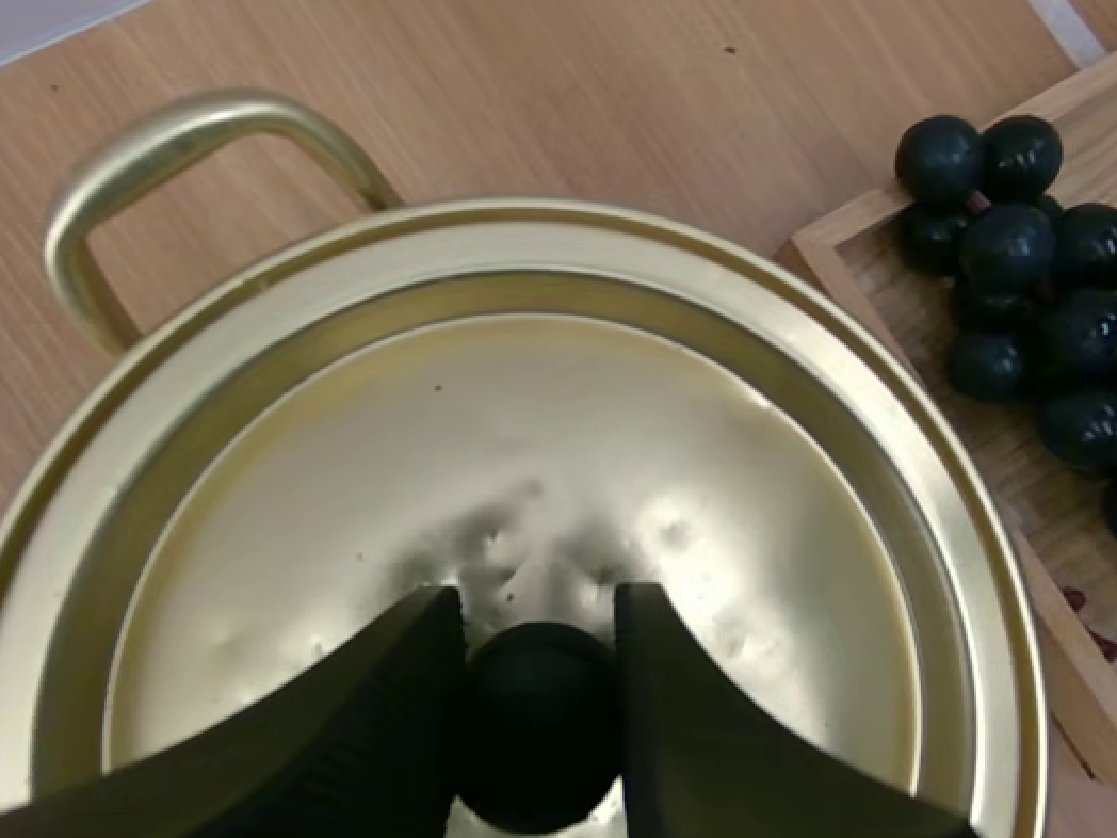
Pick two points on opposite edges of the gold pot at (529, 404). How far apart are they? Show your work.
Real size ≈ 15.6 cm
Edges: (46, 454), (998, 518)
Size in pixels = √((998 − 46)² + (518 − 454)²) = 954 px
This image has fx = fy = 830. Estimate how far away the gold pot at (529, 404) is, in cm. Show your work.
Depth = focal length × real size ÷ size in pixels = 830 × 15.6 ÷ 954 = 13.6 cm
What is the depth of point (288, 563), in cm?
13.3
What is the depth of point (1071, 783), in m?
0.21
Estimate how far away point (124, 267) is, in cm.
20.7
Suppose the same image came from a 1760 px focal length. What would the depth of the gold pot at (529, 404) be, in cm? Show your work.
Depth = focal length × real size ÷ size in pixels = 1760 × 15.6 ÷ 954 = 28.8 cm
